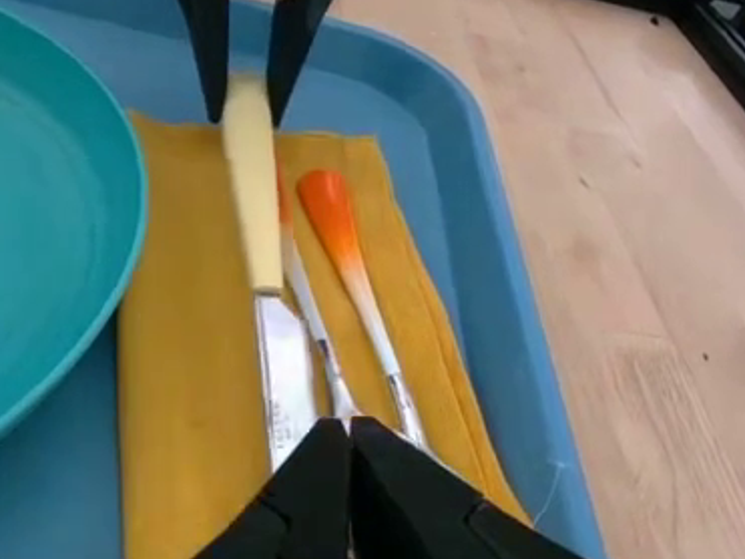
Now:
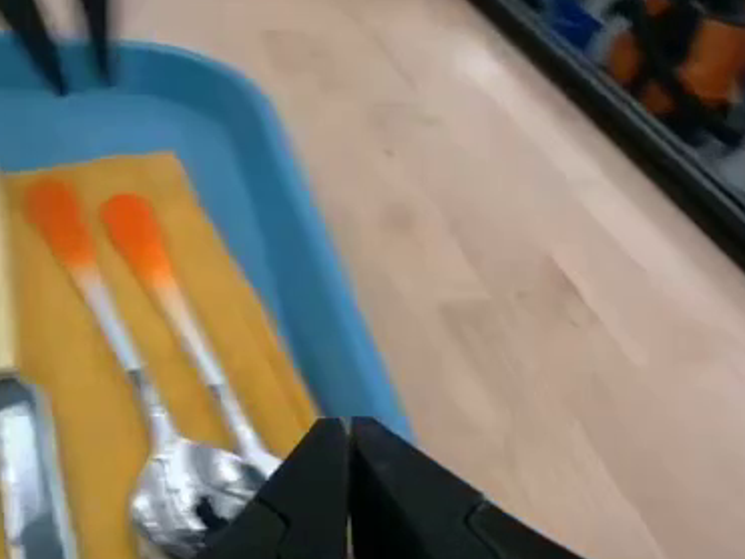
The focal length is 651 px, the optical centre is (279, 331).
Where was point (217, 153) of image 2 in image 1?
[415, 149]
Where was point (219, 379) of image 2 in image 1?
[396, 369]
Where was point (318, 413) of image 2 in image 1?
[483, 425]
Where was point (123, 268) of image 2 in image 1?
[315, 241]
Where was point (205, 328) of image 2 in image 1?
[387, 316]
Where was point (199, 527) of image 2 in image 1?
hidden
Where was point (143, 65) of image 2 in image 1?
[364, 50]
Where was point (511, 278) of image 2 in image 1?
[697, 336]
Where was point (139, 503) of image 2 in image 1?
hidden
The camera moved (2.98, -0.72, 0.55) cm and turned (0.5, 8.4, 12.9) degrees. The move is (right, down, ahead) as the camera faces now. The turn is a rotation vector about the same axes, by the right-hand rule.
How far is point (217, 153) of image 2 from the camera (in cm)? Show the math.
Same point in image 1: (415, 149)
Lens distortion: small
Without the rotation = (415, 149) rotated by (-0.5, -8.4, -12.9) degrees = (276, 143)
Disparity in x = 276 - 217 = 59 px
Pixels from centre = 276 - 279 = -3 px
Depth = (focal length * move right - pixels from centre * move ahead) / disparity = (651 * 2.98 - (-3) * 0.55) / 59 = (1939.98 - (-1.65)) / 59 = 1941.63 / 59 = 32.9 cm
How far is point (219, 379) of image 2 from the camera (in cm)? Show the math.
Same point in image 1: (396, 369)
Lens distortion: small
Without the rotation = (396, 369) rotated by (-0.5, -8.4, -12.9) degrees = (306, 358)
Disparity in x = 306 - 219 = 87 px
Pixels from centre = 306 - 279 = 27 px
Depth = (focal length * move right - pixels from centre * move ahead) / disparity = (651 * 2.98 - 27 * 0.55) / 87 = (1939.98 - 14.85) / 87 = 1925.13 / 87 = 22.1 cm
